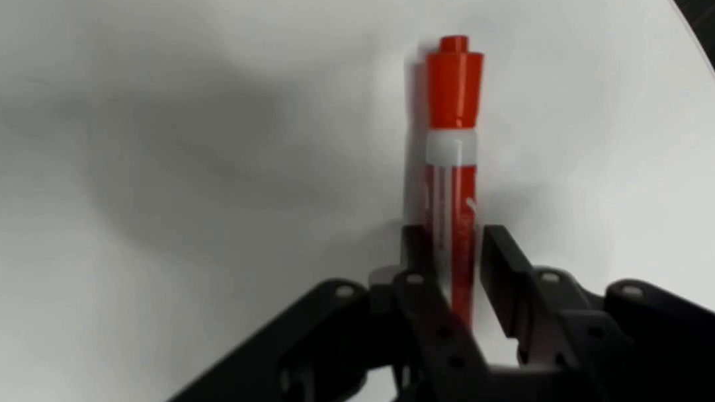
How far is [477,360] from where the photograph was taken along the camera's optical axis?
0.292 feet

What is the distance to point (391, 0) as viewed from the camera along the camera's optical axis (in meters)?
0.15

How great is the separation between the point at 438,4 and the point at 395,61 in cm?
2.3

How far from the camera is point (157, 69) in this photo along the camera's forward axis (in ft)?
0.48

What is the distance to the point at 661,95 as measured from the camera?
17.8 centimetres

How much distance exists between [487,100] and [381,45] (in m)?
0.04

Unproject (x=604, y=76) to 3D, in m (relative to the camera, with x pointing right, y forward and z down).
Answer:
(0.088, 0.172, -0.045)

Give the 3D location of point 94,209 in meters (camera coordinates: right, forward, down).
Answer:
(-0.082, 0.154, 0.003)

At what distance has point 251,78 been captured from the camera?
152mm

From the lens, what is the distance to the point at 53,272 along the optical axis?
0.513 feet

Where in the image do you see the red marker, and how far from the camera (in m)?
(454, 176), 0.154 m

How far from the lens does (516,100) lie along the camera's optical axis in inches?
6.64

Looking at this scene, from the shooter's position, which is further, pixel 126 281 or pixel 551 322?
pixel 126 281

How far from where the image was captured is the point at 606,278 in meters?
0.19

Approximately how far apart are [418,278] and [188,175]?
3.19 inches

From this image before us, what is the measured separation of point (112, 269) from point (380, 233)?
0.09 m

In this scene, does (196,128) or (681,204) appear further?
(681,204)
